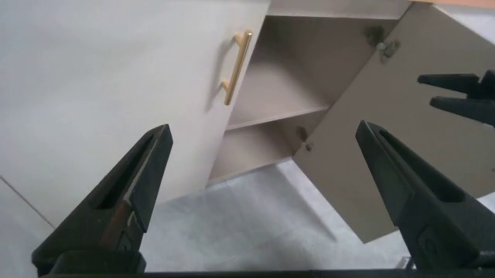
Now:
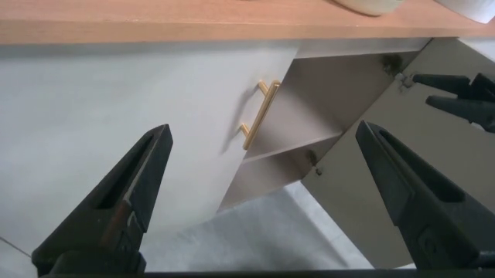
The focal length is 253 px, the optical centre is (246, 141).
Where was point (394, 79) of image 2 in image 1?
[375, 50]
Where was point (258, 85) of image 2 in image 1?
[234, 37]
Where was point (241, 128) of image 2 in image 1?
[222, 85]
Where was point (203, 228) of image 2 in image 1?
[197, 200]
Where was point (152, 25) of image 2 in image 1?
out of view
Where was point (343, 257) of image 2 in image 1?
[332, 231]
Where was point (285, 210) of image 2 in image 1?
[277, 186]
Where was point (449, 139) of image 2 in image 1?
[427, 106]
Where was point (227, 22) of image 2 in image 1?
out of view
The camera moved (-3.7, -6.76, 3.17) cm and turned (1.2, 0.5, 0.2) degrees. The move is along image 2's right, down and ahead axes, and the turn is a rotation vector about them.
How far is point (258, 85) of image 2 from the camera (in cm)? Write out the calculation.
Same point in image 1: (234, 37)
Lens distortion: small
Corrected for the turn = (234, 37) rotated by (-1.2, -0.5, -0.2) degrees = (232, 43)
Shift in y = 43 - 85 = -42 px
Pixels from centre = 43 - 141 = -98 px
Depth = (focal length * move down - pixels from centre * move ahead) / shift = (253 * (-6.76) - (-98) * 3.17) / (-42) = (-1710.28 - (-310.66)) / (-42) = -1399.62 / (-42) = 33.3 cm
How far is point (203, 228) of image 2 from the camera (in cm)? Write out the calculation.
Same point in image 1: (197, 200)
Lens distortion: small
Corrected for the turn = (197, 200) rotated by (-1.2, -0.5, -0.2) degrees = (195, 206)
Shift in y = 206 - 228 = -22 px
Pixels from centre = 206 - 141 = 65 px
Depth = (focal length * move down - pixels from centre * move ahead) / shift = (253 * (-6.76) - 65 * 3.17) / (-22) = (-1710.28 - 206.05) / (-22) = -1916.33 / (-22) = 87.1 cm
